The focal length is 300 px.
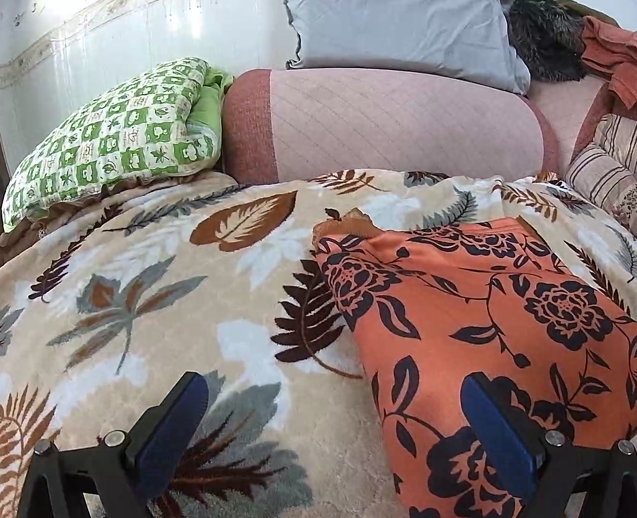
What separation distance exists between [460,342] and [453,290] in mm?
50

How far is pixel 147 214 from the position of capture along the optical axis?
0.386 metres

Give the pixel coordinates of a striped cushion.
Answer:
(636, 182)

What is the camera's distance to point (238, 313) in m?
0.244

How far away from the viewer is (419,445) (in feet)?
0.366

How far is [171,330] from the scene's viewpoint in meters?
0.227

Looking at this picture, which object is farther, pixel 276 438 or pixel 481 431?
pixel 276 438

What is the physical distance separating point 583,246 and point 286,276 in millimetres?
424

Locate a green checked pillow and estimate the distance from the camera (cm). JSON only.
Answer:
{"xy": [119, 133], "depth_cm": 37.5}

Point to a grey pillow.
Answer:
(397, 11)

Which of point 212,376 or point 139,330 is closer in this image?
point 212,376

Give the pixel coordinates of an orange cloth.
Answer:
(626, 55)

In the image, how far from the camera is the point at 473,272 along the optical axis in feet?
0.683

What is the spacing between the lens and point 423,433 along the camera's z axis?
0.114 m

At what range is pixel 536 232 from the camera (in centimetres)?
35.0

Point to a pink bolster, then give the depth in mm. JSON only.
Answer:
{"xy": [382, 124], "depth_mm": 504}

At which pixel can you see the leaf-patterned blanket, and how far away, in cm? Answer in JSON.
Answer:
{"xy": [148, 304], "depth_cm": 25.2}

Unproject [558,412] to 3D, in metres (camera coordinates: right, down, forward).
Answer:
(0.122, 0.075, 0.100)

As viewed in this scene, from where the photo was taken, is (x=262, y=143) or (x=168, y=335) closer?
(x=168, y=335)

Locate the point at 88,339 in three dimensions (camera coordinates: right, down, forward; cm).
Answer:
(-21.6, 6.8, 21.2)

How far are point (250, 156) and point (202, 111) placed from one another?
0.438 feet

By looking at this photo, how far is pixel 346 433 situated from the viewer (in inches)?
6.28

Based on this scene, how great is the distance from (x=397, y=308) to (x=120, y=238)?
371mm
